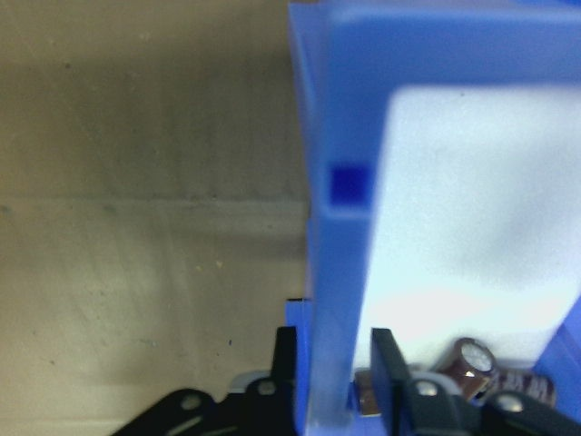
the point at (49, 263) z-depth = 26.8 centimetres
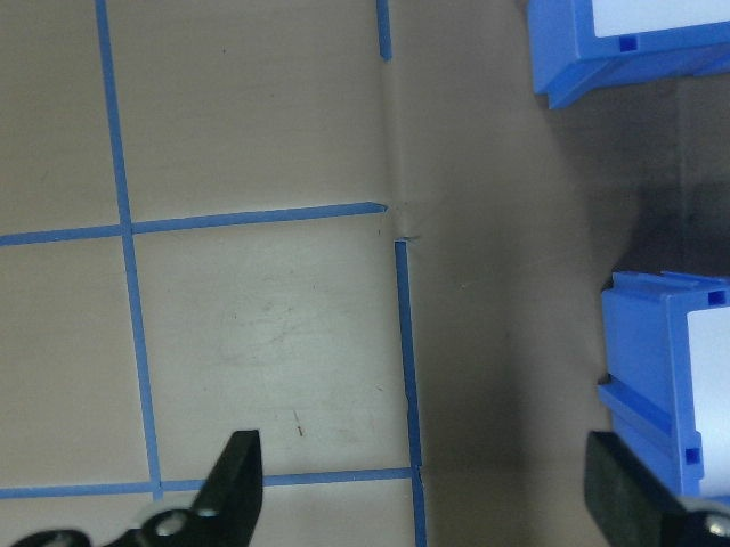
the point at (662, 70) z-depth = 39.3 centimetres
